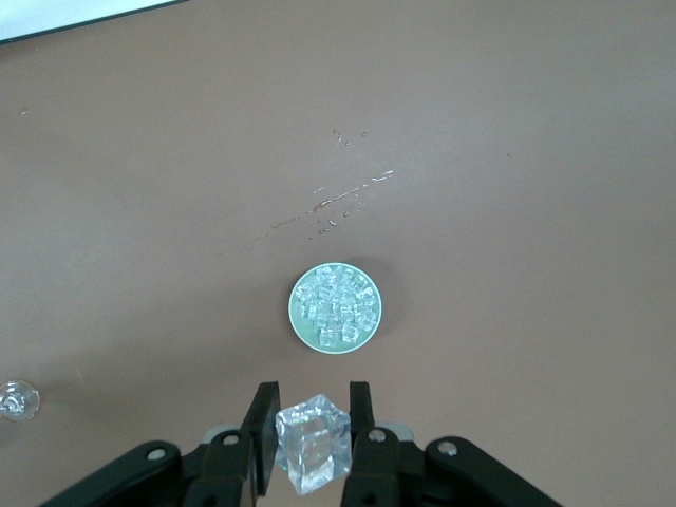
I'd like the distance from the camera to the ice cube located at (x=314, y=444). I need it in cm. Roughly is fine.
15cm
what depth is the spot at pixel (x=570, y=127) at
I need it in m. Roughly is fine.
0.62m
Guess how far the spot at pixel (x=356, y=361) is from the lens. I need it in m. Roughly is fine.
0.65m
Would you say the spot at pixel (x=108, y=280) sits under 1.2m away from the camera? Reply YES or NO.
YES
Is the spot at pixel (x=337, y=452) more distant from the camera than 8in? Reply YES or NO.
NO
